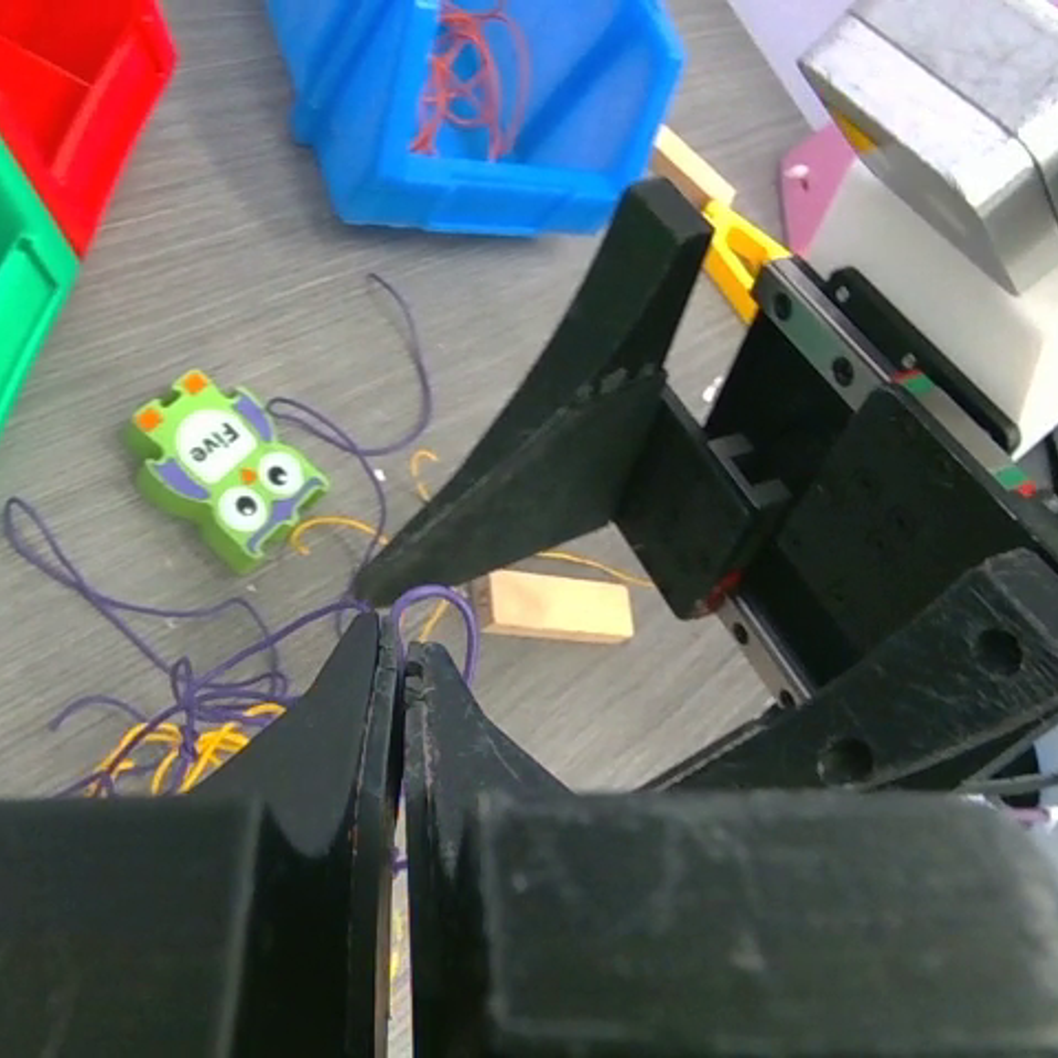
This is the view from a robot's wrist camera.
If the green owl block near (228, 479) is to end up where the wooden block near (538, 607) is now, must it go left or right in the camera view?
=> right
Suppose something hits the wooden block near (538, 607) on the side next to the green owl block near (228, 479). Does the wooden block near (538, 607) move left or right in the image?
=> right
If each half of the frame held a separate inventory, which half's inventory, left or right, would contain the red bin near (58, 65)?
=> left
